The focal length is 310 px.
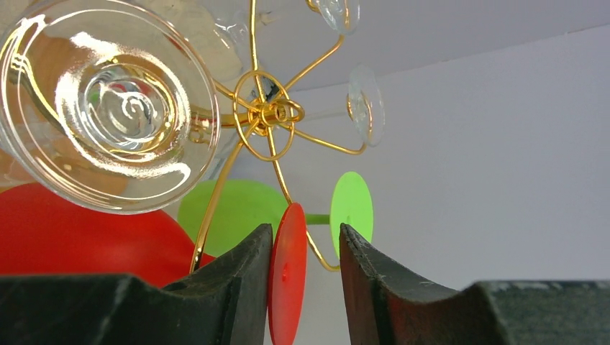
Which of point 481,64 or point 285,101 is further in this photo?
point 481,64

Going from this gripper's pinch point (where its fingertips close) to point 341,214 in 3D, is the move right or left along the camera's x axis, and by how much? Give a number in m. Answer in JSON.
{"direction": "right", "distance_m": 0.025}

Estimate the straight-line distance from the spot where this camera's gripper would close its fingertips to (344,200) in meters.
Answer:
0.10

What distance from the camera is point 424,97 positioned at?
504 millimetres

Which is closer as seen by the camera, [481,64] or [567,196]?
[567,196]

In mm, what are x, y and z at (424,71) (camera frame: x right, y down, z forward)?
(198, -183, 540)

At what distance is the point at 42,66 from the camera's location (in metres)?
0.09

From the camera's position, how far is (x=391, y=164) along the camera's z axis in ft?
1.49

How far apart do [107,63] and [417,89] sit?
0.50 metres

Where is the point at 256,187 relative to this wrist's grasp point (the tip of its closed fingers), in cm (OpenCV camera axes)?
(-4.8, -1.6, 13.8)

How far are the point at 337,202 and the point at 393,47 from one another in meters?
0.41

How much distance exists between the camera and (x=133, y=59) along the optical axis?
0.342ft

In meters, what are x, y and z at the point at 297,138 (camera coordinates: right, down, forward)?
(-0.026, -0.073, 0.595)

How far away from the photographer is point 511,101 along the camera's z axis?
0.42 metres

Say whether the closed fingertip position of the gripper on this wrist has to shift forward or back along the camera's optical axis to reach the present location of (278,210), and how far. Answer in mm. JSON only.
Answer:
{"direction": "forward", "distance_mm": 120}

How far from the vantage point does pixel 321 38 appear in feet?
1.88

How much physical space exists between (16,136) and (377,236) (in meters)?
0.37

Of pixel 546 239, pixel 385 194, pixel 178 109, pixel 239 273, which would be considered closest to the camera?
pixel 239 273

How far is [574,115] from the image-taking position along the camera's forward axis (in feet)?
1.22

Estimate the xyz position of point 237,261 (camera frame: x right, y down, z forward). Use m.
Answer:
(-0.022, 0.025, 0.093)

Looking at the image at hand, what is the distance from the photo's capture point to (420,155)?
43.9 centimetres

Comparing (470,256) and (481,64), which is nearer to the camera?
(470,256)

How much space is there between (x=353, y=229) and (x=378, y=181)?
0.32 meters

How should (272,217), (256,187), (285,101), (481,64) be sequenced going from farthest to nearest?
(481,64) → (256,187) → (272,217) → (285,101)

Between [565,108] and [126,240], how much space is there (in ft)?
1.57

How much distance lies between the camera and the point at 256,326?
98 mm

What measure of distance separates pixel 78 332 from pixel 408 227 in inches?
15.14
